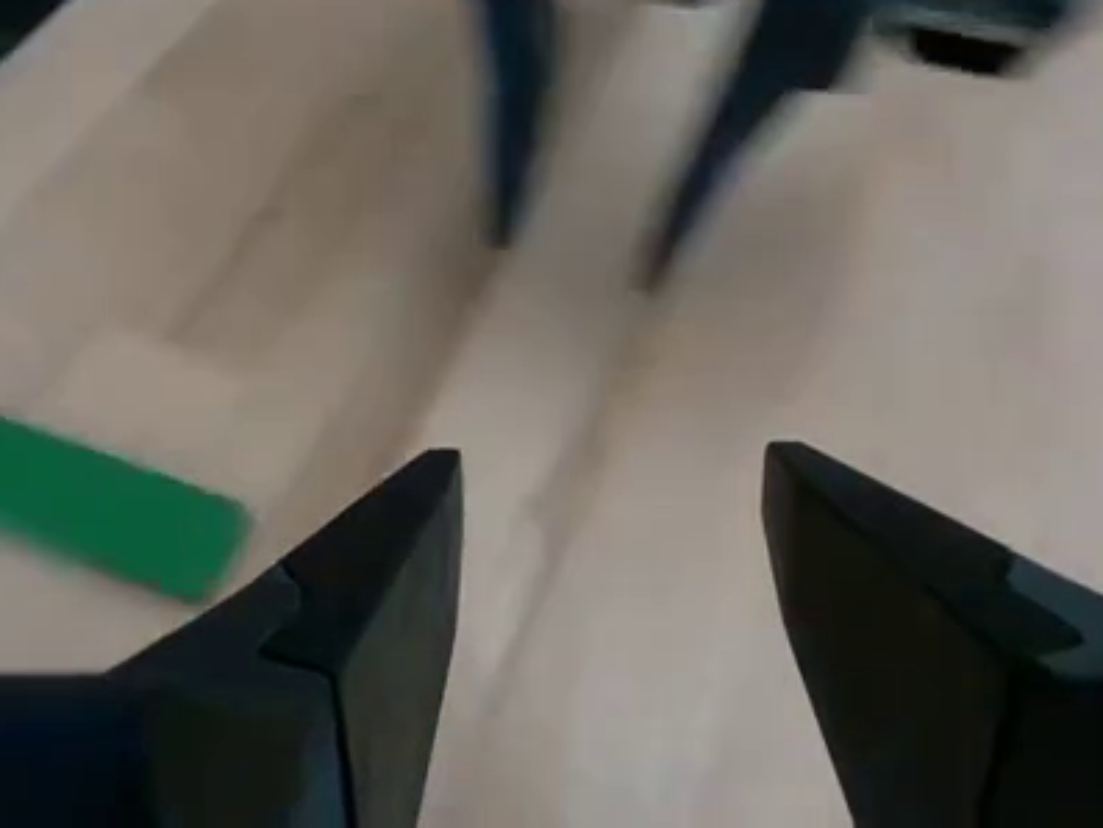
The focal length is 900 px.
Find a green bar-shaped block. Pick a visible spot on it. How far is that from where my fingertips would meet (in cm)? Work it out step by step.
Where the fingertips would meet: at (607, 486), depth ≈ 10.9 cm
Green bar-shaped block: at (56, 493), depth ≈ 20.4 cm
Forward = object depth − fingertip depth = 20.4 − 10.9 = 9.5 cm
Right of the fingertips ≈ -11.6 cm
Down from the fingertips ≈ 1.8 cm
Total distance = √(forward² + right² + down²) = √(9.5² + (-11.6)² + 1.8²) = 15.1 cm
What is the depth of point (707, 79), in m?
0.323
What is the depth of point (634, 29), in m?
0.333
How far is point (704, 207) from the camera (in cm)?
21.5
